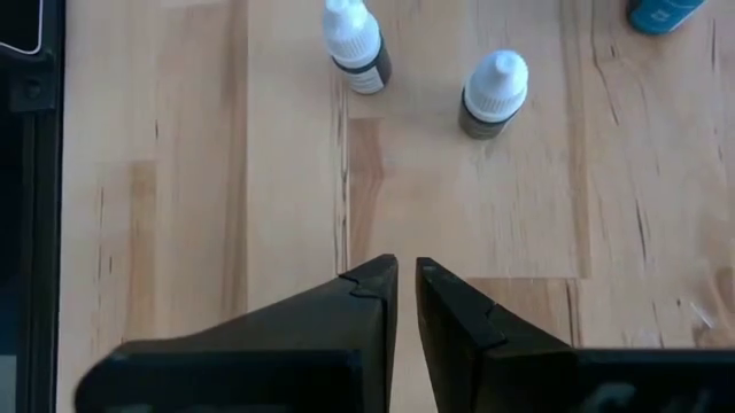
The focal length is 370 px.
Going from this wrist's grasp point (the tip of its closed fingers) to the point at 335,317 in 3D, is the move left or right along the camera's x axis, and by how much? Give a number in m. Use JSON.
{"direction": "left", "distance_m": 0.017}

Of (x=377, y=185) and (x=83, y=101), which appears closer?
(x=377, y=185)

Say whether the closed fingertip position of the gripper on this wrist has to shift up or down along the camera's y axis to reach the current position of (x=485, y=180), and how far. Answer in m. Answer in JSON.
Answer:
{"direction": "up", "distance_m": 0.029}

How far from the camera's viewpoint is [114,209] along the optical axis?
16.2 cm

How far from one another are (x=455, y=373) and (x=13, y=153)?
213 millimetres

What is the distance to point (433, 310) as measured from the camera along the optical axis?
84mm

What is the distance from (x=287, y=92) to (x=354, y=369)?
0.135 m

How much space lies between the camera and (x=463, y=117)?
0.417ft

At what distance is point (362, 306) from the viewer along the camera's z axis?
0.073 metres

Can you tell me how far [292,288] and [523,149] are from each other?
101 millimetres

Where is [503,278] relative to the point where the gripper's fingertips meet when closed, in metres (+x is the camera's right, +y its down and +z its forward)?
(0.035, 0.006, 0.023)

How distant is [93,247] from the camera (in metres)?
0.162

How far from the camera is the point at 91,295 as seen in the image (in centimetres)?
16.1

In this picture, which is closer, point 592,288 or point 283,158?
point 592,288

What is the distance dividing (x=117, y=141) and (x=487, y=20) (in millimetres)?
162

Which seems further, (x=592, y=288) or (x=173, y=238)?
(x=173, y=238)

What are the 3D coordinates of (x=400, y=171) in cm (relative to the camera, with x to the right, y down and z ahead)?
(1.0, -1.4, 14.1)

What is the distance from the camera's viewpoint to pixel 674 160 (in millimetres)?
125

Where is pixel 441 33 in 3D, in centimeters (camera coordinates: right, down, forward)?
(2.5, -6.7, 14.1)

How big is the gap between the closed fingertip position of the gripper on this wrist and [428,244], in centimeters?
3.1

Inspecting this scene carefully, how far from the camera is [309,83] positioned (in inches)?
5.88

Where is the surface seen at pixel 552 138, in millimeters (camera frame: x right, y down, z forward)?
(63, -25, 132)

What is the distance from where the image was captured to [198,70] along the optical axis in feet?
0.520

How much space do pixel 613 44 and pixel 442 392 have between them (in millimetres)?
130

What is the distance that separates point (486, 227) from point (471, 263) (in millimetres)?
14
